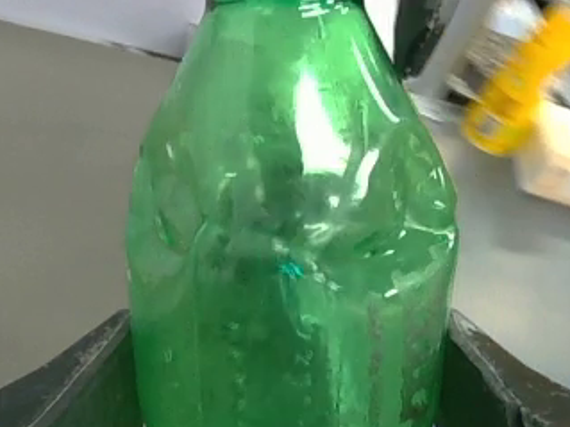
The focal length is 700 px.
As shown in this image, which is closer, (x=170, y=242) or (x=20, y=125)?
(x=170, y=242)

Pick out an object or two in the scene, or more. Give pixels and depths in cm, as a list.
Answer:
- small green bottle (292, 326): 10.9 cm

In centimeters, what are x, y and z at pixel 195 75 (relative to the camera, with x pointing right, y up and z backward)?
(-1.5, 2.2, -11.5)

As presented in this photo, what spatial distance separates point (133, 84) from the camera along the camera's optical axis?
2.307ft

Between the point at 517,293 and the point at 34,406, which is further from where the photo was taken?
the point at 517,293

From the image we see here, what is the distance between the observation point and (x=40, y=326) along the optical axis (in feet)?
1.623

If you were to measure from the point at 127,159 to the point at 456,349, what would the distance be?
0.545 metres

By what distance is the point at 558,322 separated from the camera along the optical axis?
0.689 meters

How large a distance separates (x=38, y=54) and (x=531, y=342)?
21.63 inches

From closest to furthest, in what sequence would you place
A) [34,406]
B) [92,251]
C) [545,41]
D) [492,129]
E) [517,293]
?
[34,406]
[92,251]
[517,293]
[545,41]
[492,129]

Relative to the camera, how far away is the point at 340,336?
110 mm

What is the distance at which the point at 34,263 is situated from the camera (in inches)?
20.74

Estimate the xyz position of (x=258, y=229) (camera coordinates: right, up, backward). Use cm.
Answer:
(-0.4, -0.3, -10.6)

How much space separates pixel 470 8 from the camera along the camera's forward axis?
30.98 inches

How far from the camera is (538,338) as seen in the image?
66.3 centimetres

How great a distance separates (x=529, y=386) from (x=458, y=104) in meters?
0.821

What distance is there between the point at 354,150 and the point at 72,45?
66.2 cm

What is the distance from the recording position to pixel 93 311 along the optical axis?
518mm
